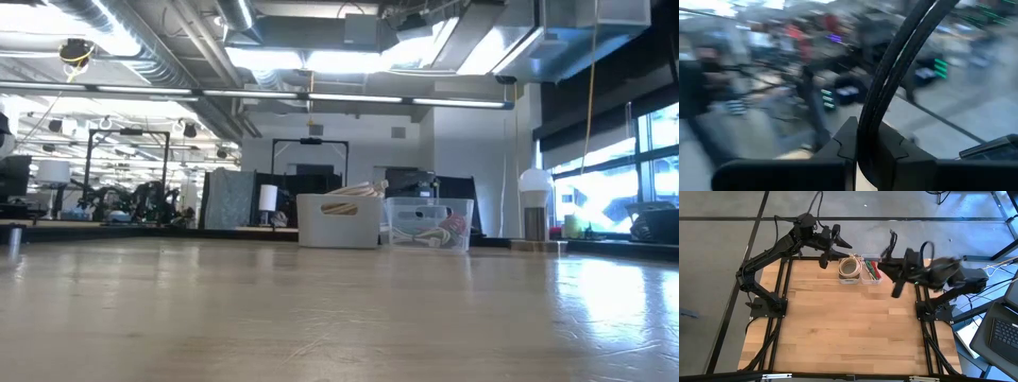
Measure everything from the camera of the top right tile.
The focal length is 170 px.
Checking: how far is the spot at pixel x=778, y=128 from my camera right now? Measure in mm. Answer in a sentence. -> In this image, the depth of the spot at pixel x=778, y=128 is roughly 2523 mm.
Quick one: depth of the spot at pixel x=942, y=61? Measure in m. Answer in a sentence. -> The distance between the lens and the spot at pixel x=942, y=61 is 3.362 m.
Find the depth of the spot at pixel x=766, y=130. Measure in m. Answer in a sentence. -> The spot at pixel x=766, y=130 is at a depth of 2.543 m.
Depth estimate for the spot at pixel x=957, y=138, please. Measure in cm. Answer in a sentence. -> Looking through the camera, the spot at pixel x=957, y=138 is about 196.1 cm away.
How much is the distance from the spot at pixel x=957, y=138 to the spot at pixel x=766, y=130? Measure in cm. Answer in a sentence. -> The segment joining the spot at pixel x=957, y=138 and the spot at pixel x=766, y=130 has a length of 254.3 cm.
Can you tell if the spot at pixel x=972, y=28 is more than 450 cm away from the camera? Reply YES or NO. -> NO
